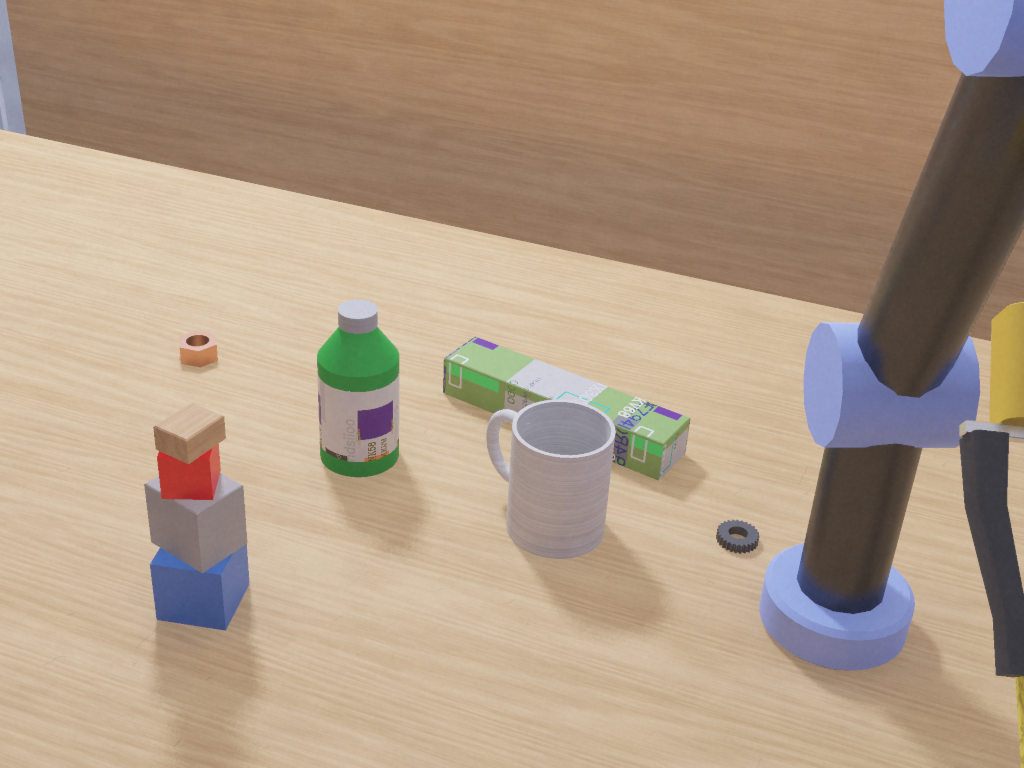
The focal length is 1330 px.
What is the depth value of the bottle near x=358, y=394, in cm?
101 cm
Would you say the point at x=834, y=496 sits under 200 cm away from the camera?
Yes
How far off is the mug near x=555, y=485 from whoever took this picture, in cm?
94 cm
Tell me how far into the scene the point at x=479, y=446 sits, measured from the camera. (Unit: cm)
109 cm
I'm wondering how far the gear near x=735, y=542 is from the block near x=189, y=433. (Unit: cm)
41 cm
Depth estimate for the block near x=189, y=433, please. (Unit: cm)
82 cm
